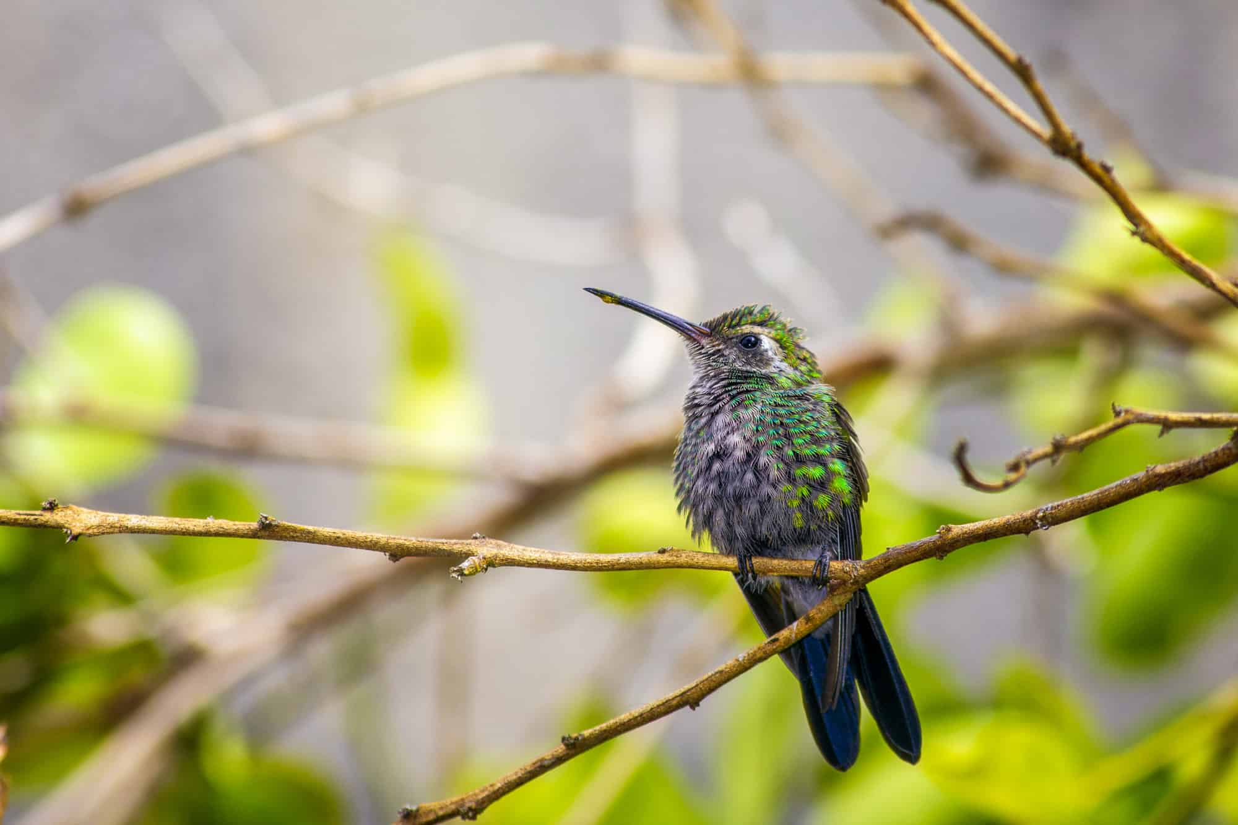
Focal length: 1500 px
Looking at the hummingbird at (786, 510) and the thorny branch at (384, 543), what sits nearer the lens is the thorny branch.
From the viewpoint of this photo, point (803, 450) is 25.9 cm away.
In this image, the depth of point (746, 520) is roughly 26.9 cm.
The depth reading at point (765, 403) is 26.7 cm.
